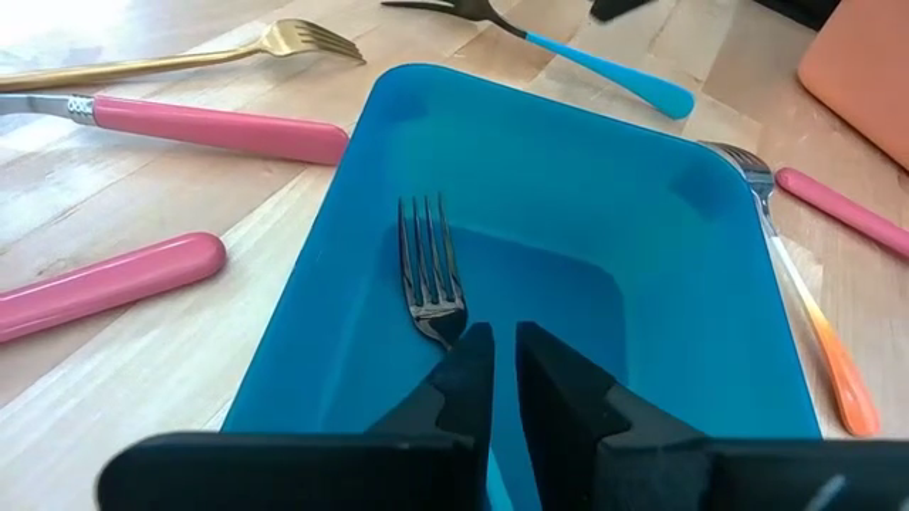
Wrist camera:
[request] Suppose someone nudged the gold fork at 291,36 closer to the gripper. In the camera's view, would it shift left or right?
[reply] right
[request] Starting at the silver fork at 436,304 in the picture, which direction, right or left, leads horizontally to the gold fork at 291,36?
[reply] left
